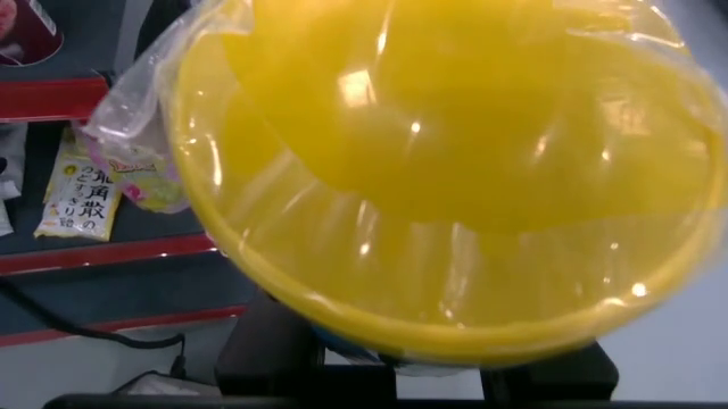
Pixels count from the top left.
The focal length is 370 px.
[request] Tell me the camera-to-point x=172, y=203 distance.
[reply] roughly 73.7 cm
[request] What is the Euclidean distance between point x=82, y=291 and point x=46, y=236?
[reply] roughly 43.2 cm
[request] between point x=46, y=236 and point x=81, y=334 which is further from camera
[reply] point x=81, y=334
